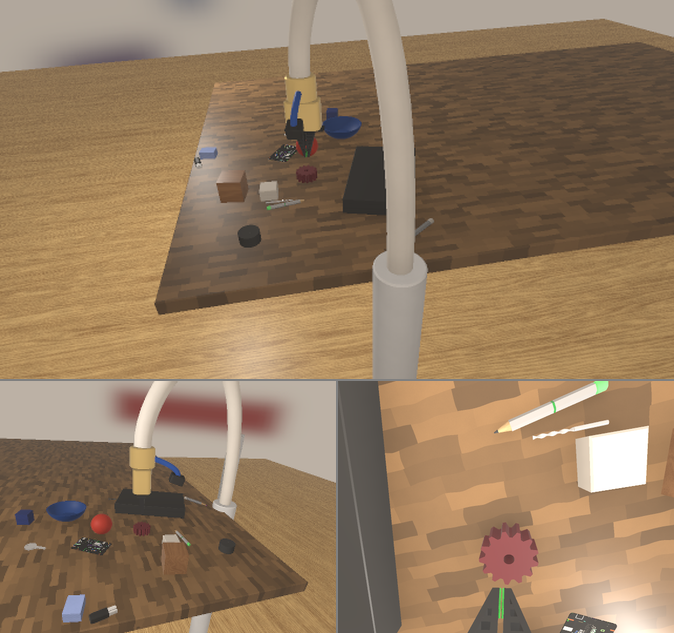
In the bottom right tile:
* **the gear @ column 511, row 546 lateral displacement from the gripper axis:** 0.6cm right
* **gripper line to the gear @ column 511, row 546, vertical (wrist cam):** 1.0cm up
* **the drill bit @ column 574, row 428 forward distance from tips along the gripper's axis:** 5.8cm
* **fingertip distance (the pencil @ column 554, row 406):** 13.1cm
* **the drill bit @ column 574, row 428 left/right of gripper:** right
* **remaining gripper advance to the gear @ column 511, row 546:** 3.7cm
